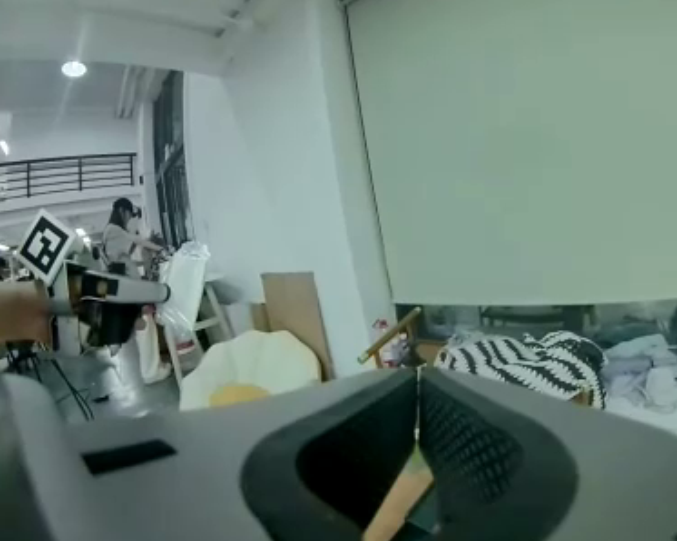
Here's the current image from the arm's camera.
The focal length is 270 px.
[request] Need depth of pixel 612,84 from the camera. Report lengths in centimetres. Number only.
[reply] 51.0
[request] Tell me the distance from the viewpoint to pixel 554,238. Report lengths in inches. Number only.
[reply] 32.6
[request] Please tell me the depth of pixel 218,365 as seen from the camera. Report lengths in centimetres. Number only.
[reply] 181.4
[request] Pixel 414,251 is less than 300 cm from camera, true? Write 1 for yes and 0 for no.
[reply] 1
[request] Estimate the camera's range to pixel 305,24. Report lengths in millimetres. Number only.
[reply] 1263
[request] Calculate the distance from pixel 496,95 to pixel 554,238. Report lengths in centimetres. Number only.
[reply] 64.1
